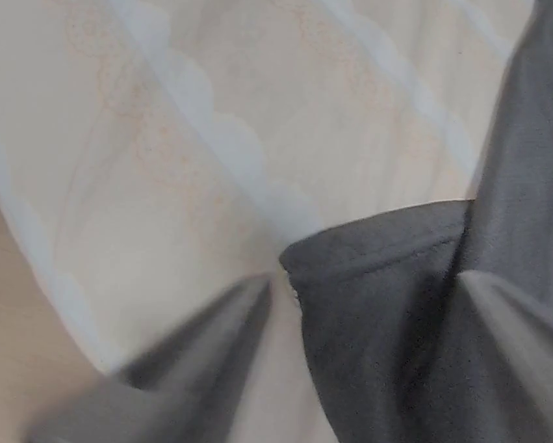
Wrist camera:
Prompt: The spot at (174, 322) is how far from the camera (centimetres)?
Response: 10.8 centimetres

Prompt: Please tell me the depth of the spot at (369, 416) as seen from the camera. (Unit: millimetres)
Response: 107 millimetres

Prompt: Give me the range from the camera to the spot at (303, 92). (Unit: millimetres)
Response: 118 millimetres

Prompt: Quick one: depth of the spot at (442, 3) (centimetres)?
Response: 13.2 centimetres

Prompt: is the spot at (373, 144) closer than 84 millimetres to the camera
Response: nope

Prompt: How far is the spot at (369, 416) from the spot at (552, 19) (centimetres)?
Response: 23.1 centimetres

